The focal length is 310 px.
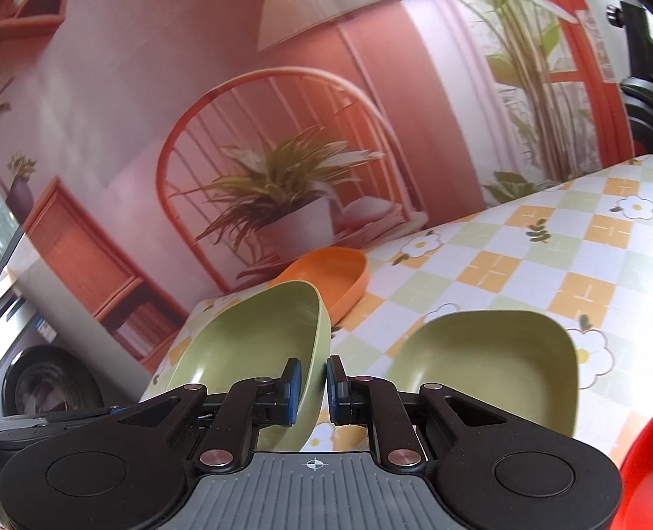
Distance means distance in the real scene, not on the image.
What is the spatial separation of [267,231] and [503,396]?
1.579 ft

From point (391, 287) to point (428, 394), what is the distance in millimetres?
297

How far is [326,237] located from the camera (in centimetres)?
58.2

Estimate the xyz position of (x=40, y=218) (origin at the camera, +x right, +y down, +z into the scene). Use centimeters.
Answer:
(-61.6, -11.8, 47.8)

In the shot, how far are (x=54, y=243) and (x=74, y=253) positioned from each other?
6.3cm

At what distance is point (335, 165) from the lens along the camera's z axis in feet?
1.679

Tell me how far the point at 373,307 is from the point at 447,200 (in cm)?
29.3

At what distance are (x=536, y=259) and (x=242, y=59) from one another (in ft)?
1.542

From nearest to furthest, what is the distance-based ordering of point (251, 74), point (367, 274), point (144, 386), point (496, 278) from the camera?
point (496, 278)
point (367, 274)
point (251, 74)
point (144, 386)

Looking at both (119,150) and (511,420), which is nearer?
(511,420)

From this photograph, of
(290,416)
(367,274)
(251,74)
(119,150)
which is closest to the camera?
(290,416)

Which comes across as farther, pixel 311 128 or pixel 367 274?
pixel 311 128

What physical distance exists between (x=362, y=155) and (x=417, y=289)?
0.260m

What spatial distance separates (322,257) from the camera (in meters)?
0.465

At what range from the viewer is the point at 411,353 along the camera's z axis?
251 mm

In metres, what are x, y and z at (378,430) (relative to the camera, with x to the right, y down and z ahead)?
(0.012, 0.038, 0.066)

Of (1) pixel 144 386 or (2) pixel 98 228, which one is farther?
(1) pixel 144 386

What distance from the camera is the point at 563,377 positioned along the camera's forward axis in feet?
0.550

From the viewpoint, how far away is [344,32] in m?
0.380

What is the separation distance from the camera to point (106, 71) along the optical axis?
366 mm

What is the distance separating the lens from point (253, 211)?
554mm

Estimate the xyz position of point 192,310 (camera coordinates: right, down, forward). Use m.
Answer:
(-0.304, 0.099, 0.675)

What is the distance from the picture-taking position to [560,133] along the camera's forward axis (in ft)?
1.419
